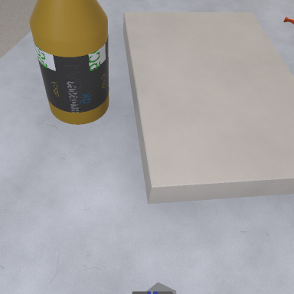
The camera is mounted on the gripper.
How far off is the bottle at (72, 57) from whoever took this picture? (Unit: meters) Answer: 0.194 meters
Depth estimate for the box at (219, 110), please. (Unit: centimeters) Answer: 23.7 centimeters
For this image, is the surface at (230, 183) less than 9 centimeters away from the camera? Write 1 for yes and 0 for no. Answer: 0
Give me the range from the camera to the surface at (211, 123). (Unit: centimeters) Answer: 22.8 centimeters
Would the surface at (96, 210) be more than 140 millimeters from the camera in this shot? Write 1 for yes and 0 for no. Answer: 1
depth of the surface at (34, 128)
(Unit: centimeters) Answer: 24.1 centimeters
